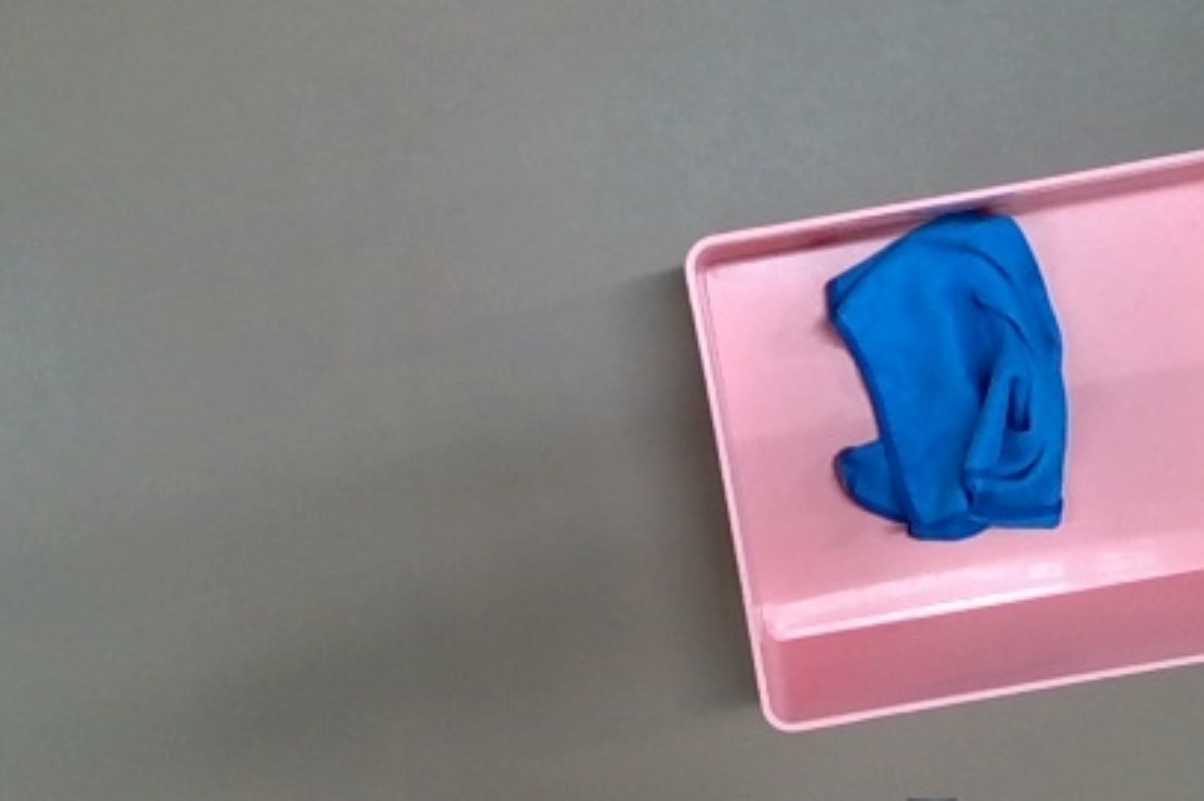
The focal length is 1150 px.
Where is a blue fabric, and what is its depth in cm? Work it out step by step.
Pixel: (948, 323)
Edge pixels: (866, 381), (1061, 371)
Span in pixels = sqrt((1061 - 866)^2 + (381 - 371)^2) = 195 px
Physical span ≈ 10.1 cm
Distance = focal length * physical span / span in pixels = 1150 * 10.1 / 195 = 59.6 cm
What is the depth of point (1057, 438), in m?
0.596
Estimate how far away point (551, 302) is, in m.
0.629
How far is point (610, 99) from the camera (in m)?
0.613
